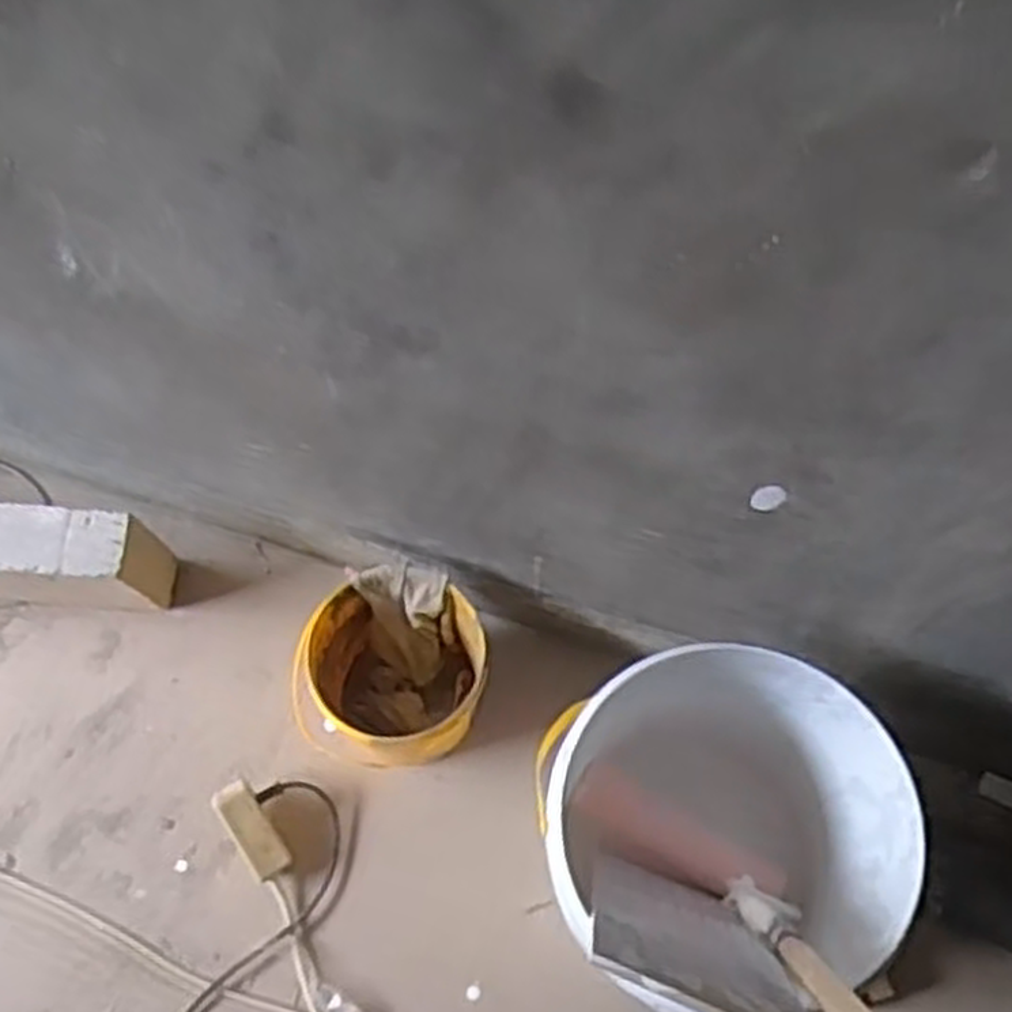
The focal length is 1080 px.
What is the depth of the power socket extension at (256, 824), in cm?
117.1
